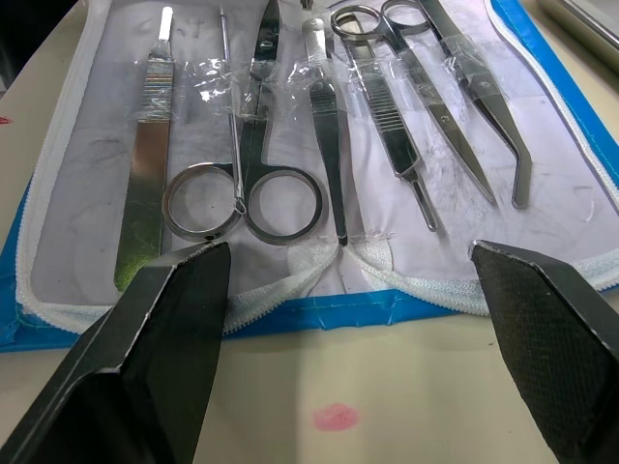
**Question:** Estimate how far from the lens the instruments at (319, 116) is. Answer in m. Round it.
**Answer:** Depth: 0.13m.

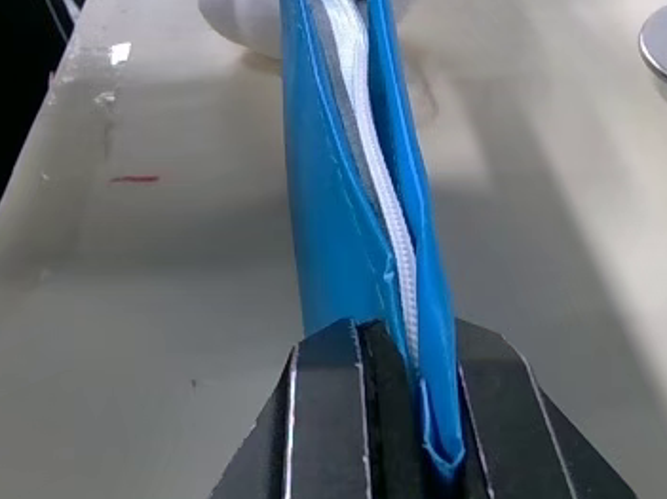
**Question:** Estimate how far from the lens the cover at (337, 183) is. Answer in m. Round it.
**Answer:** Depth: 0.11m.

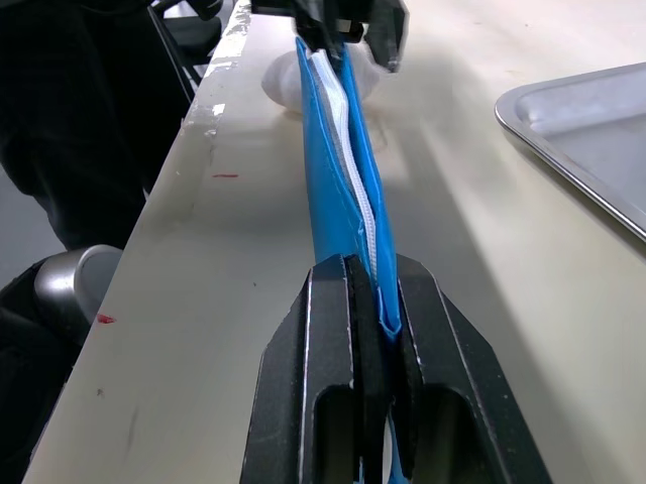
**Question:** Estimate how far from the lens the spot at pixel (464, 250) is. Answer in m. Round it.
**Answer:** Depth: 0.19m.

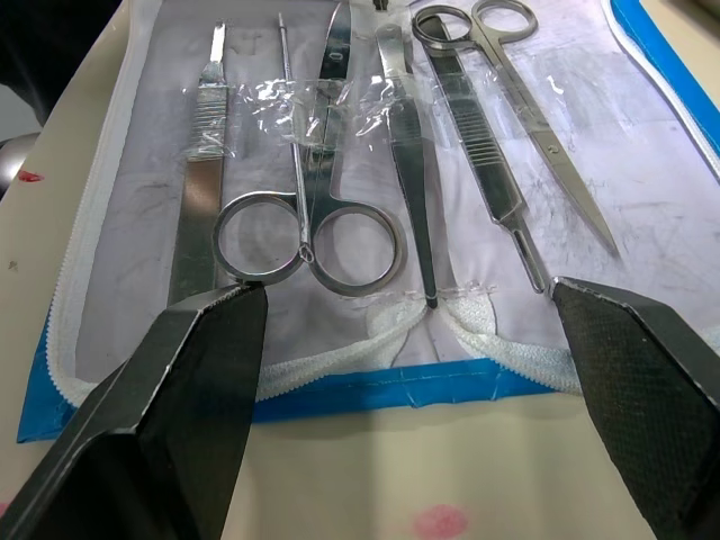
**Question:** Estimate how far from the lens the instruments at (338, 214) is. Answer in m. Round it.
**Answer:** Depth: 0.11m.

